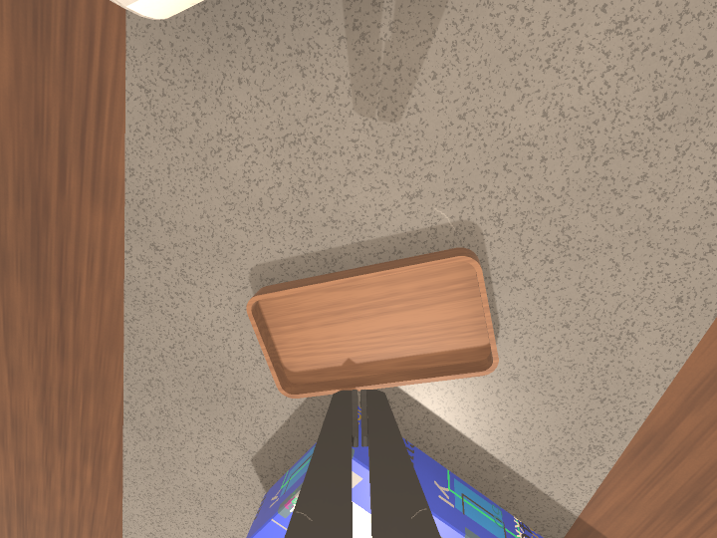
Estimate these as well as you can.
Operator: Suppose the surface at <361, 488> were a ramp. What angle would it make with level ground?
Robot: Approx. 0°.
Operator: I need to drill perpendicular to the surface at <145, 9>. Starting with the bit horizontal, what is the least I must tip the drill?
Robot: Approx. 7°.
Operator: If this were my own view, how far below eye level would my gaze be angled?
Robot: Approx. 66°.
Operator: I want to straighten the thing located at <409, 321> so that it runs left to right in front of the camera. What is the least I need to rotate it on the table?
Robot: Approx. 16°.
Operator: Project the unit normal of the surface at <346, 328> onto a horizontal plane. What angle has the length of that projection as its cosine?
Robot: Approx. 90°.
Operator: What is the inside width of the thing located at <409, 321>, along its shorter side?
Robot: Approx. 5 cm.
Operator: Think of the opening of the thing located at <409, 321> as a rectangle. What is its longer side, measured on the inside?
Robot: Approx. 10 cm.
